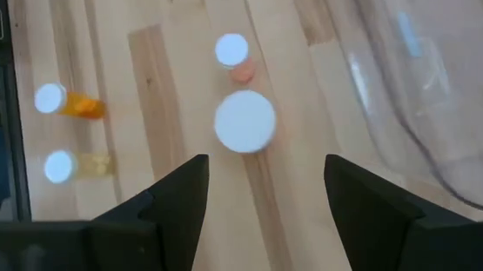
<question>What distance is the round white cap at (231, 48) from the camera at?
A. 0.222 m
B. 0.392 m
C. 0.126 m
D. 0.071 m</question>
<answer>A</answer>
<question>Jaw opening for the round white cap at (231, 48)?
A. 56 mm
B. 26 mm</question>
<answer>B</answer>
